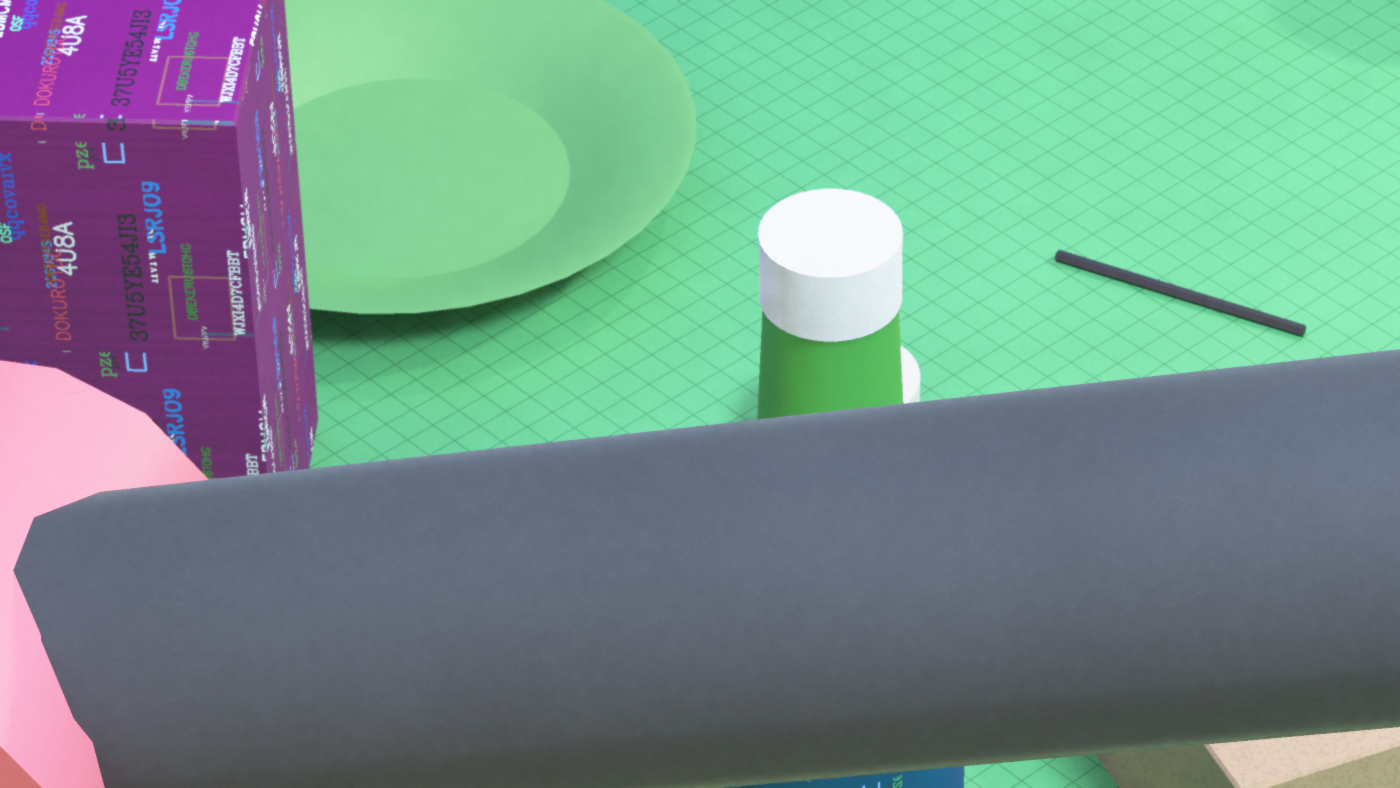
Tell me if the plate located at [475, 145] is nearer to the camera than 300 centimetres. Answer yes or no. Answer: yes
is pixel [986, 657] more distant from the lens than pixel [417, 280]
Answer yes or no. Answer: no
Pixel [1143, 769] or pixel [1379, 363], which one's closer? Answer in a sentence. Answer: Comparing pixel [1379, 363] and pixel [1143, 769], the smaller distance from the camera belongs to pixel [1379, 363].
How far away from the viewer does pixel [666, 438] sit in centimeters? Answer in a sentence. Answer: Pixel [666, 438] appears at a camera distance of 84.9 centimetres.
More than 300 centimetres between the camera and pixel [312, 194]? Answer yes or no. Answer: no
